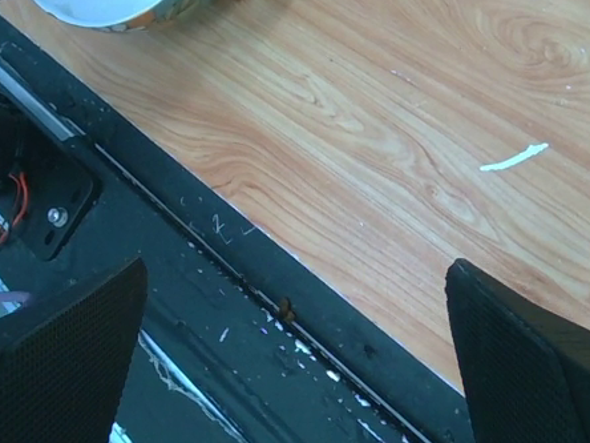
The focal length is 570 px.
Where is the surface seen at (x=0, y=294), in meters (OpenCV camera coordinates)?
(-0.210, 0.052, 0.418)

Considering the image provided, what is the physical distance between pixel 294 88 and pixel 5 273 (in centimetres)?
25.2

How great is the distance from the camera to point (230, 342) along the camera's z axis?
33.7 cm

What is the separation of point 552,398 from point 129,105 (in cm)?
36.6

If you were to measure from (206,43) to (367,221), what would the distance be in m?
0.167

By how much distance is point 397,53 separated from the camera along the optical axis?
0.314 metres

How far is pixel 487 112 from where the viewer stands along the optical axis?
0.289 meters

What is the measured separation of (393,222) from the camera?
30.3 centimetres

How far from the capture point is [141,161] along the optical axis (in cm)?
39.2

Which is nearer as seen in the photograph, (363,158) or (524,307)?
(524,307)

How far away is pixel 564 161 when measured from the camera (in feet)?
0.882

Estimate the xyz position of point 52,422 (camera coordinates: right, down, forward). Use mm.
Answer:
(-41, 34, 100)

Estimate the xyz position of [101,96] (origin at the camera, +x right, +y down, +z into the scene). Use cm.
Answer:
(-13.9, -9.0, 41.2)

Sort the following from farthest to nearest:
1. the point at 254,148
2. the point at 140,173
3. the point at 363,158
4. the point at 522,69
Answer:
the point at 140,173 → the point at 254,148 → the point at 363,158 → the point at 522,69

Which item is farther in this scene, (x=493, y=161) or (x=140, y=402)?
(x=140, y=402)

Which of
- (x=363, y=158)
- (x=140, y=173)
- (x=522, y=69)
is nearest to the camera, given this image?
(x=522, y=69)

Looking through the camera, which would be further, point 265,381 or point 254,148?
point 254,148

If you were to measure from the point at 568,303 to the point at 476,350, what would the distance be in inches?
6.49

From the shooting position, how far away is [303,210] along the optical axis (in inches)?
12.90

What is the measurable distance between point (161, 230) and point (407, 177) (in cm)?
16.3

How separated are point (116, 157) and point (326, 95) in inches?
6.46

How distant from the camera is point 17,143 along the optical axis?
1.363 feet

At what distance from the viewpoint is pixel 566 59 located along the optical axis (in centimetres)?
27.4
